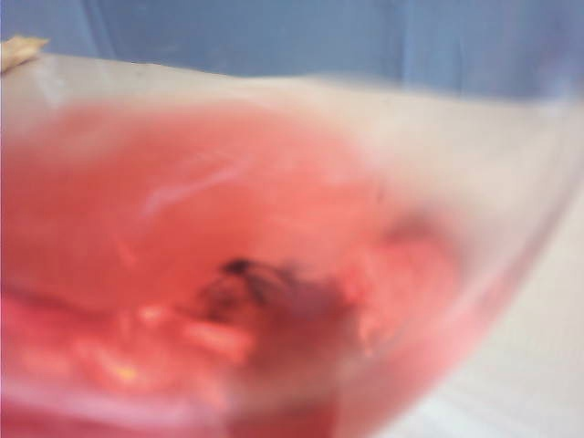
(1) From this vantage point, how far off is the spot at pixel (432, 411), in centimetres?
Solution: ~22 centimetres
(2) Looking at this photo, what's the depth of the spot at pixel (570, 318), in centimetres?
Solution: ~26 centimetres
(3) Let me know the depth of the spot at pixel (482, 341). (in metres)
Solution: ~0.25 metres
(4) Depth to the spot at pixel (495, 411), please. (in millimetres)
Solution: ~219 millimetres
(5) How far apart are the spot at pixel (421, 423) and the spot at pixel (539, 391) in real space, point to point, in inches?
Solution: ~3 inches
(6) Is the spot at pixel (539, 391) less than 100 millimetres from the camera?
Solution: no
